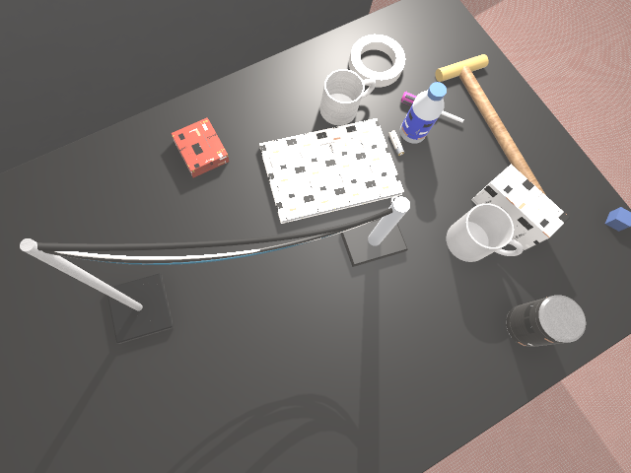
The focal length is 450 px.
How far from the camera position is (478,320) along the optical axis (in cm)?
82.6

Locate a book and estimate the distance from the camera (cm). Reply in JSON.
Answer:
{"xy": [329, 169], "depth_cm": 86.8}

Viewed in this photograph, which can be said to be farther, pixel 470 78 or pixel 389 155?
pixel 470 78

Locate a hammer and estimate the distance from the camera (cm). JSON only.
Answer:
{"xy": [487, 110], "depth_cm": 93.6}

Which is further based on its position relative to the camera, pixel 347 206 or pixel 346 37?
pixel 346 37

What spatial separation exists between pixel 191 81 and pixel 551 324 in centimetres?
103.7

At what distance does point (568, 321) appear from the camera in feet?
2.38

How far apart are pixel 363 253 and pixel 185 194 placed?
0.35 m

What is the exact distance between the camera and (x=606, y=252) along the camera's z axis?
893mm

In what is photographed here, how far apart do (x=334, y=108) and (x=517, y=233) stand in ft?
1.35

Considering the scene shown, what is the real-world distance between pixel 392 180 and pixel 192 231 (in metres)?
0.39

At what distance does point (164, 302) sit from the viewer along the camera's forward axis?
760mm

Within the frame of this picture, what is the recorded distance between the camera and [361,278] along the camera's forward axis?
82.6 centimetres

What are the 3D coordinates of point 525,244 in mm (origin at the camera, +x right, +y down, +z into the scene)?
(387, 15, 864)

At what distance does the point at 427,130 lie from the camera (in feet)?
2.89

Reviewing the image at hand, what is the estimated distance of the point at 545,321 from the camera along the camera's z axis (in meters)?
0.72

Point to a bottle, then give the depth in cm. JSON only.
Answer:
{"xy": [423, 113], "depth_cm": 82.9}

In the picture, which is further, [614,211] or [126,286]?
[614,211]

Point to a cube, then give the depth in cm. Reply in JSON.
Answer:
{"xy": [619, 219], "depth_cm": 88.5}

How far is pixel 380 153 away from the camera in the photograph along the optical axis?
0.89m

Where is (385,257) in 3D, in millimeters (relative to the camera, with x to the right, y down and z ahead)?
(127, 39, 843)
